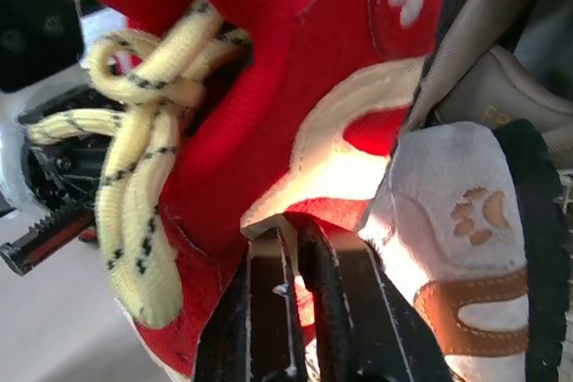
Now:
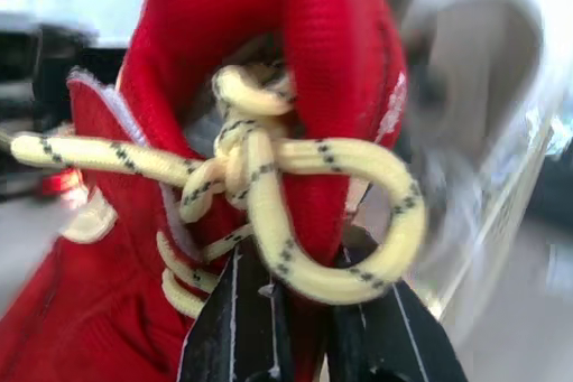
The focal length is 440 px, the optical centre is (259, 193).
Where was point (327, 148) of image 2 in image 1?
moved
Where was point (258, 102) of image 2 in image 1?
moved
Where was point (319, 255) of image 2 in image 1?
on the gripper
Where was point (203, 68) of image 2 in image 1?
moved
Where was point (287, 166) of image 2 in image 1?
moved
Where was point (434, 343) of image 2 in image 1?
on the gripper
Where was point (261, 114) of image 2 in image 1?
moved
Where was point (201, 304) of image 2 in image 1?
on the gripper
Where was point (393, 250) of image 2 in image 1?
moved
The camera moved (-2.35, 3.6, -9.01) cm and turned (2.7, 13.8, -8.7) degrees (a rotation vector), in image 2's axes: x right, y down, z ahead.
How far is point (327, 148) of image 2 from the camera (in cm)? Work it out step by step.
Same point in image 1: it moved, so can't triangulate
Depth by eye ≈ 6.4 cm
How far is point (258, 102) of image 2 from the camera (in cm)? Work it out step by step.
Same point in image 1: it moved, so can't triangulate
Depth by eye ≈ 7.2 cm
